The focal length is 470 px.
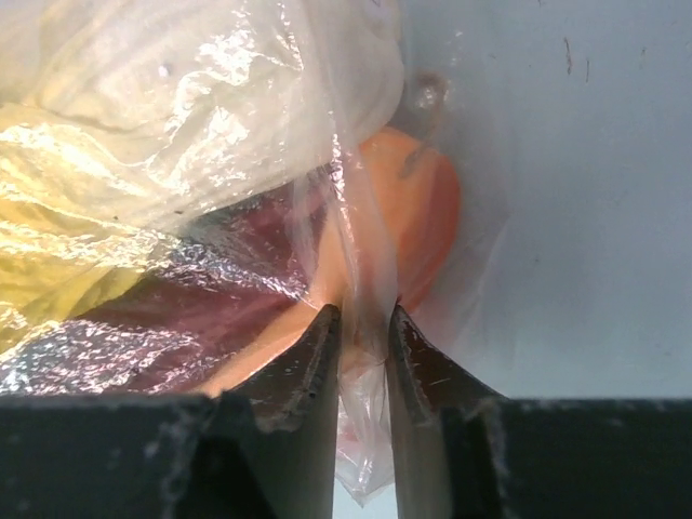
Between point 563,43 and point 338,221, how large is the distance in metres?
0.080

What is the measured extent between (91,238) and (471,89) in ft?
0.479

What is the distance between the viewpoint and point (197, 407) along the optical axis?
3.5cm

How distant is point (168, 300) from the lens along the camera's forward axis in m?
0.172

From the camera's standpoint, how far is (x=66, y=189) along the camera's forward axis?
0.179 m

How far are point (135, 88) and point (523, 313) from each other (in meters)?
0.156

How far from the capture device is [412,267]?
145 mm

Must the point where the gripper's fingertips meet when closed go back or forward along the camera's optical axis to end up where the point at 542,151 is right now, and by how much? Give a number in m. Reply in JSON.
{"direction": "back", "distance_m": 0.018}

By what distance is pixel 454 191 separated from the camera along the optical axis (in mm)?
145

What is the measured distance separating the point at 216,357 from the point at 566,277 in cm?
11.8

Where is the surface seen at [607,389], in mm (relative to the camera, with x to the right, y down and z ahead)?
(74, 37, 128)

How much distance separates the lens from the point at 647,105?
0.115 meters

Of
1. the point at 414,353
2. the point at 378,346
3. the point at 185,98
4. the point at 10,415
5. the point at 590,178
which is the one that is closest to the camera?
the point at 10,415

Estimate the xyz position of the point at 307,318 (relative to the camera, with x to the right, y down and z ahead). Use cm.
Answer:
(-1.3, 2.0, 15.7)

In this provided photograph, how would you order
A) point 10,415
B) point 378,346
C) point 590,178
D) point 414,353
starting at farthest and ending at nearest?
point 378,346 > point 590,178 > point 414,353 > point 10,415

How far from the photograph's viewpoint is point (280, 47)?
0.493ft

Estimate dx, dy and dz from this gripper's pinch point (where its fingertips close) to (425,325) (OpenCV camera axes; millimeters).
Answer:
(21, 4, 5)

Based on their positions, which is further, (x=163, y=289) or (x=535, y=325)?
(x=163, y=289)

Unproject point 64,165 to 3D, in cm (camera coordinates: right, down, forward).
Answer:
(-10.6, -3.5, 17.9)

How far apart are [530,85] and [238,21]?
0.317 ft

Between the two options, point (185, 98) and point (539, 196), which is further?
point (185, 98)

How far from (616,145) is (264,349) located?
0.404ft

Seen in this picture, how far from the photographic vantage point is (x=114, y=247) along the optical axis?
0.176m

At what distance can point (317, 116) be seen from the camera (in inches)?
5.81

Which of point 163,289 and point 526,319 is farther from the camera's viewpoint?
point 163,289

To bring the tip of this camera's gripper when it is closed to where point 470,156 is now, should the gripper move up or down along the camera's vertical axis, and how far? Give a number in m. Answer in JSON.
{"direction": "up", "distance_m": 0.050}

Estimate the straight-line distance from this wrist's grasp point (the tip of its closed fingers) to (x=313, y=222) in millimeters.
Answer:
34
